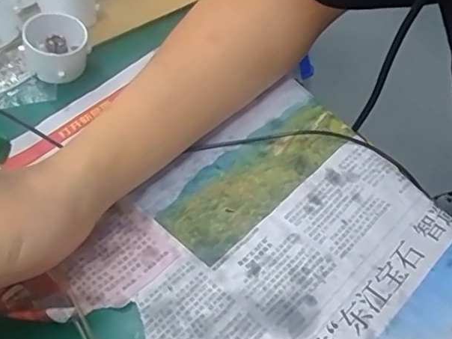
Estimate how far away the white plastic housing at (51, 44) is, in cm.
44.6
